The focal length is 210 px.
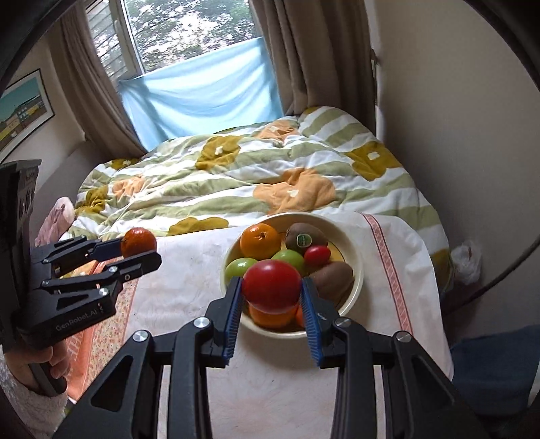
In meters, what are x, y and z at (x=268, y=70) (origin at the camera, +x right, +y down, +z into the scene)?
(-0.013, -1.055, 1.063)

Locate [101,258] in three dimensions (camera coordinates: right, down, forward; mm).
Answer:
(-159, 26, 145)

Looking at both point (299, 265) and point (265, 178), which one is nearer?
point (299, 265)

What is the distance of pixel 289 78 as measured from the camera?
0.92m

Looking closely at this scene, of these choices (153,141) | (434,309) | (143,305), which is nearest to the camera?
(434,309)

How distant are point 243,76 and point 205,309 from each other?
4.621 ft

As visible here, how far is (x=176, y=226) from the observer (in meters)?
0.71

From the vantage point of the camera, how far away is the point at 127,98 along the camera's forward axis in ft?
3.47

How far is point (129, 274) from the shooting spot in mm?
128

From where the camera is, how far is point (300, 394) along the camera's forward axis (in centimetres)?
19.1

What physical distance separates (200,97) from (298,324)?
1.51 meters

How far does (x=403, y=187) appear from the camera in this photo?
0.54 m

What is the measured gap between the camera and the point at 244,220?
649 millimetres

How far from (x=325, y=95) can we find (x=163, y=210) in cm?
103.2

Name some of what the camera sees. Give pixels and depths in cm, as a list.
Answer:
- cream fruit bowl [354, 263]: 26.7 cm
- flowered green-striped quilt [253, 179]: 77.8 cm
- red tomato [272, 285]: 10.5 cm

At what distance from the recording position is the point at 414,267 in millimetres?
254

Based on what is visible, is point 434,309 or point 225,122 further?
point 225,122

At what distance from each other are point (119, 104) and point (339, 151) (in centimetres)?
153.8
